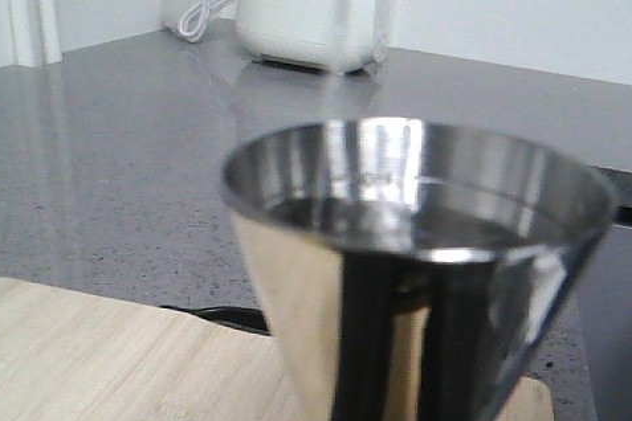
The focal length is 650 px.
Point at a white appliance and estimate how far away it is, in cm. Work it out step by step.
Pixel: (338, 36)
Edges: (239, 36), (387, 36)
Size in the image = 387 − 239 = 148 px
True size ≈ 21.6 cm
Distance = focal length × true size / size in the image = 650 × 21.6 / 148 = 94.9 cm
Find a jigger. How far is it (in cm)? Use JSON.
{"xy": [444, 283], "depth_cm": 6.2}
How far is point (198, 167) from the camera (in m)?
0.553
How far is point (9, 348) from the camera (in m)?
0.278
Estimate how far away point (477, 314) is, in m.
0.065
